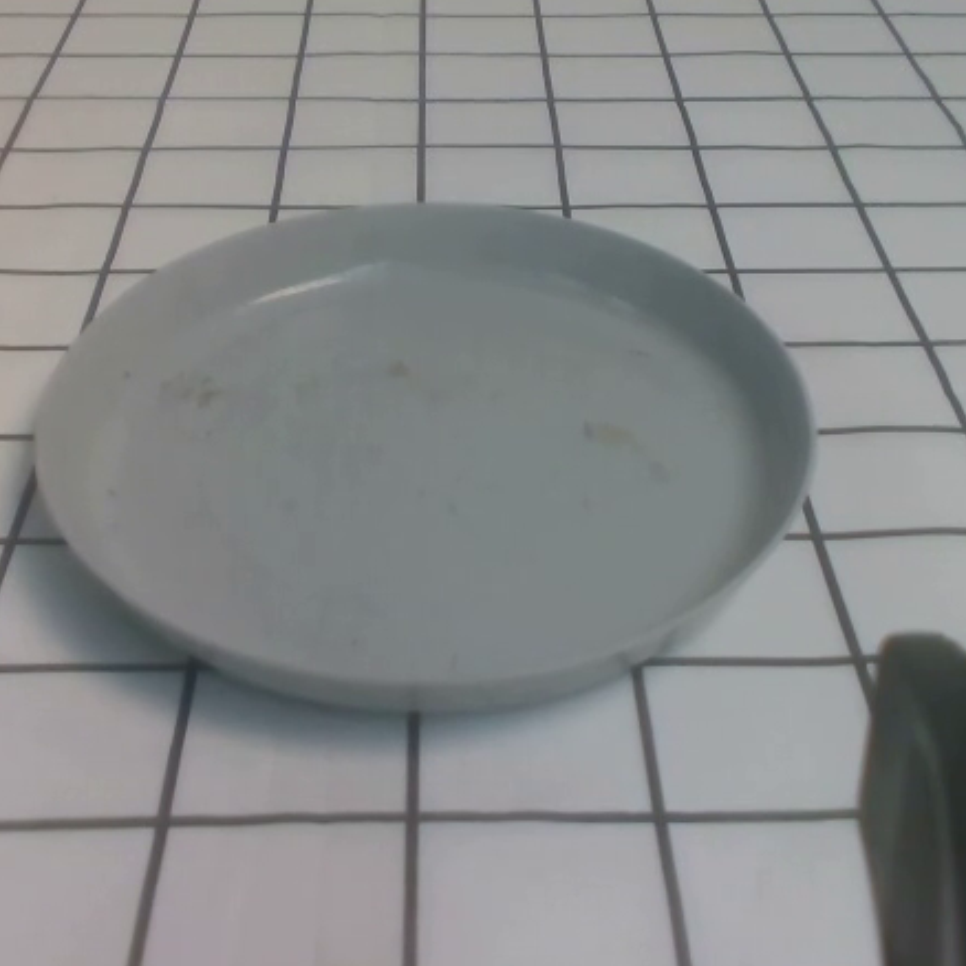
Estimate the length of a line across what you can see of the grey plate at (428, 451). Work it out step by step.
Physical size ≈ 19.0 cm
Opposite edges: (36, 458), (812, 458)
Apparent size = 812 − 36 = 776 px
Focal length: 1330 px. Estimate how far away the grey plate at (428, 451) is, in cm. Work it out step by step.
Distance = focal length × physical size ÷ apparent size = 1330 × 19.0 ÷ 776 = 32.6 cm
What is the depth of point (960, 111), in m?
0.515
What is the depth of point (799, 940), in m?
0.252
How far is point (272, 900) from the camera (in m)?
0.256
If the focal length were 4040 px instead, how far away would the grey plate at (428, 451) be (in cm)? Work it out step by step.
Distance = focal length × physical size ÷ apparent size = 4040 × 19.0 ÷ 776 = 98.9 cm
